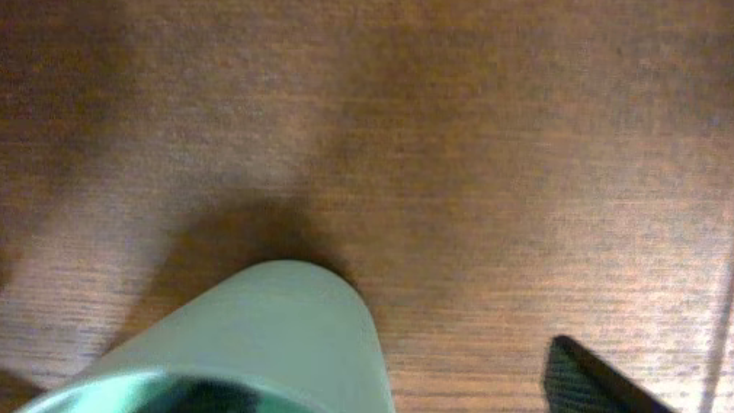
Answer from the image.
Prompt: Distance of the spot at (329, 362) from the lens? [mm]
Response: 107 mm.

Prompt: Where along the depth axis is the spot at (66, 93), counting from the camera? [mm]
Response: 153 mm.

Prompt: From the camera's viewpoint, is the spot at (28, 400) closer in than the spot at (557, 266)? Return a boolean.
Response: False

Prompt: what is distance of the spot at (675, 323) to the camera
[mm]
Response: 144 mm.

Prompt: How long would a straight line from the spot at (28, 400) to the spot at (329, 362) be? [mm]
Response: 162 mm.

Prompt: Quick one: depth of the spot at (335, 195)? [mm]
Response: 149 mm.

Prompt: From the camera, how far is the spot at (39, 217)? [mm]
Response: 170 mm.

